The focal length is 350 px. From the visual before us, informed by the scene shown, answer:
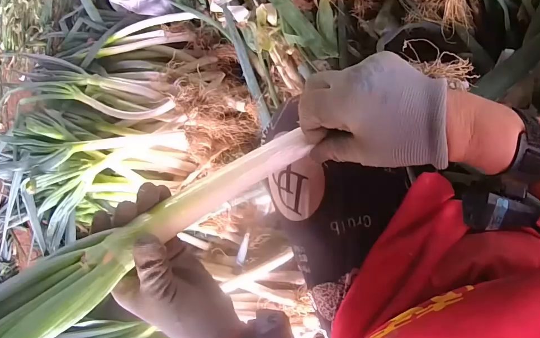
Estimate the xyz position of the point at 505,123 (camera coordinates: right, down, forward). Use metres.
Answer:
(0.166, -0.032, 0.201)

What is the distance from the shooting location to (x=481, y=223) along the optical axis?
0.227 meters

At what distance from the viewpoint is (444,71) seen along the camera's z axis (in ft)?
1.111

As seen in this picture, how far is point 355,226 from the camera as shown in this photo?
0.334m

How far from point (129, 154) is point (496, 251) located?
0.738 m

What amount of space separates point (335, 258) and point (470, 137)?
7.61 inches

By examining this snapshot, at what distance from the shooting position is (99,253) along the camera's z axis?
0.761 feet

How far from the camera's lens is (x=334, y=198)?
1.100 feet

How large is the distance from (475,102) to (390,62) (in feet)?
0.230

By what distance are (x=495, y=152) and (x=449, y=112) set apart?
45mm

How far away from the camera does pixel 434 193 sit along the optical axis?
0.346 m

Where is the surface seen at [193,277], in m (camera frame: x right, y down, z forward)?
(-0.067, 0.093, 0.281)

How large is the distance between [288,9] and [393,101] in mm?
491

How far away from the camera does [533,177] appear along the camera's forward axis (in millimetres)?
204

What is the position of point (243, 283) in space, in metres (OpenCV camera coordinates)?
(-0.065, 0.260, 0.757)

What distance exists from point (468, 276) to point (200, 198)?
292 mm

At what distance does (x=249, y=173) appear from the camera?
0.279 m

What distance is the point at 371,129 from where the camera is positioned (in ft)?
0.743
